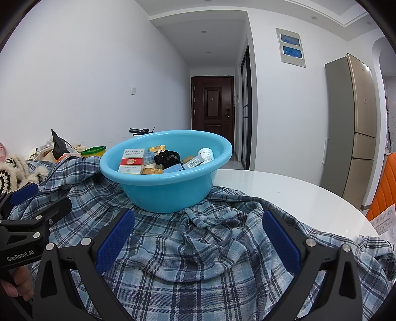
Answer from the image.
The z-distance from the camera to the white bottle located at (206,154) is 33.0 centimetres.
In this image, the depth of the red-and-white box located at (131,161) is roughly 29.2 centimetres.
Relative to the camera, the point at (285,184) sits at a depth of 38.5 centimetres.
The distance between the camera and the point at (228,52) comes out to 227.8 centimetres.
